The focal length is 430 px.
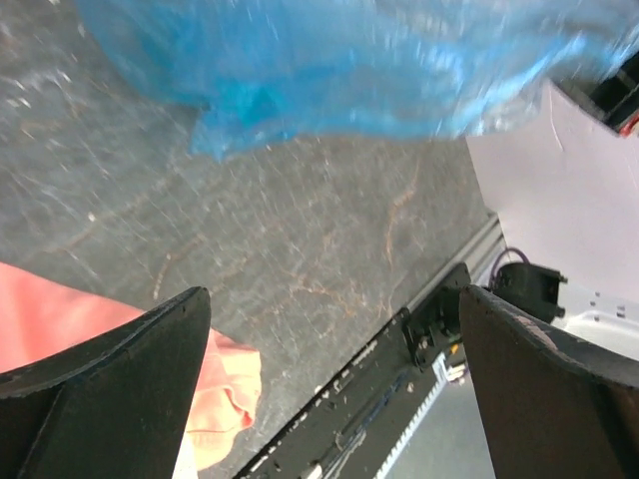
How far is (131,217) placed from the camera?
29.3 cm

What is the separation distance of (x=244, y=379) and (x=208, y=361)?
6.4 centimetres

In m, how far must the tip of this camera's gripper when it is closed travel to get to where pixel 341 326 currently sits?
0.294

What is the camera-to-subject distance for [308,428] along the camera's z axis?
381mm

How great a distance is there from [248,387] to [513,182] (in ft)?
2.078

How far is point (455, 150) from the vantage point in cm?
70.7

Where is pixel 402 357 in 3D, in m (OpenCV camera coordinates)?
(0.098, 0.139, 0.503)

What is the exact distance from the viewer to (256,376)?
31.9cm

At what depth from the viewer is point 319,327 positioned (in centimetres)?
41.1

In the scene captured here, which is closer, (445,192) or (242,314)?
(242,314)

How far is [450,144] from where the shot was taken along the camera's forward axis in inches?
27.26

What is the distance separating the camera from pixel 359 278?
18.32 inches

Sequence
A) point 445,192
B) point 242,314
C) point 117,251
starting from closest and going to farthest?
point 117,251 < point 242,314 < point 445,192

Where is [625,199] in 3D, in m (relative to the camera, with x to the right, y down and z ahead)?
(0.488, -0.064, 0.661)

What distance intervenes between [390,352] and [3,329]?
36.8cm

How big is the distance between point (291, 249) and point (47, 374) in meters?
0.319

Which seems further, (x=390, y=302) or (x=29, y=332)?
(x=390, y=302)

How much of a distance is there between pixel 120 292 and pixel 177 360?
184 millimetres

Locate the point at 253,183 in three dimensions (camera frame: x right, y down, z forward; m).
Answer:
(-0.057, -0.048, 0.374)

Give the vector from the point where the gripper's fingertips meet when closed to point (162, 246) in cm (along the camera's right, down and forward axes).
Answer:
(-11.4, -1.4, 15.7)

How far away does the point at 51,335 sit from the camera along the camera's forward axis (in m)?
0.231

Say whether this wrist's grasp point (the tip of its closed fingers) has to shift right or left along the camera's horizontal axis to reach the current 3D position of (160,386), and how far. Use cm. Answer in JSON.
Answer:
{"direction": "left", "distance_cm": 4.4}

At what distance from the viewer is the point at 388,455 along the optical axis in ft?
1.492

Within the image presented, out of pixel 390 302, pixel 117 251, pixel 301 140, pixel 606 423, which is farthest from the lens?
pixel 390 302

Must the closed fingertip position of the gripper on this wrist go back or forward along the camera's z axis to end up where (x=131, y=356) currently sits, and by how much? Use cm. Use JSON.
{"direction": "back", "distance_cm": 5.5}

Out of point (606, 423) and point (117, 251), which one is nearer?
point (606, 423)

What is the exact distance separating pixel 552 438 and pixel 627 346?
1.545 feet
